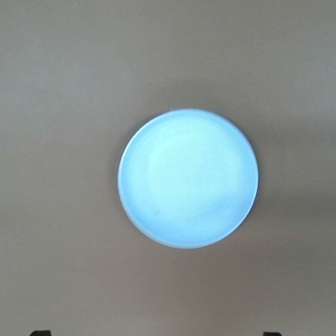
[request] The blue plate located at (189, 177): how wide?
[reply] 20.1 cm
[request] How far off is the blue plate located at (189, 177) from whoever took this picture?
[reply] 52.8 cm
